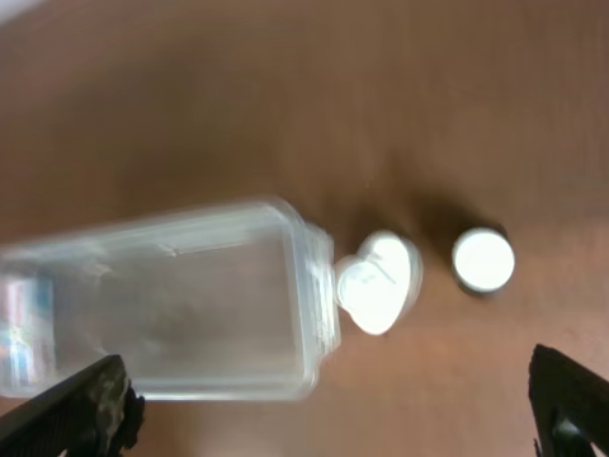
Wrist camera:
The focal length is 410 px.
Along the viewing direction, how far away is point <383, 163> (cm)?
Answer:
About 34.8 cm.
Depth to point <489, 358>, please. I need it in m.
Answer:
About 0.311 m.
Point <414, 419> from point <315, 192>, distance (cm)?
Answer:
About 20.6 cm.
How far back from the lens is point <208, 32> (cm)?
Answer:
About 41.9 cm.
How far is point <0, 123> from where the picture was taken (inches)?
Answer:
About 20.7 in.
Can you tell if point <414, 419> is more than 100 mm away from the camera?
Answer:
Yes.
